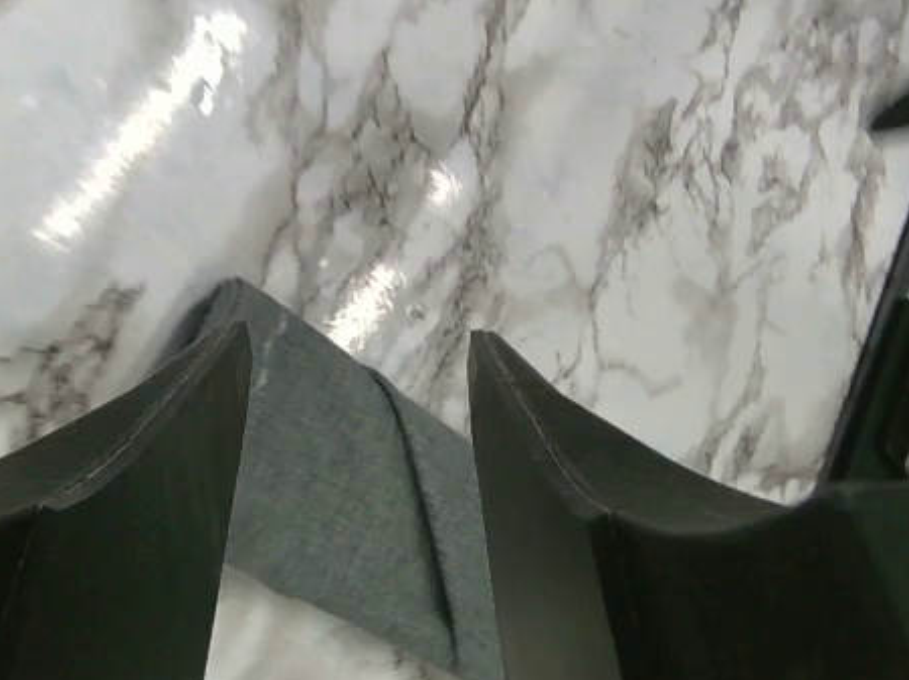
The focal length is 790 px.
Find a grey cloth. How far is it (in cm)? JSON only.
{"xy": [356, 503], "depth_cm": 29.9}
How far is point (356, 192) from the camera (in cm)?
34.1
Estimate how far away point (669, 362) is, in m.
0.42
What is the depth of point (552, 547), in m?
0.07
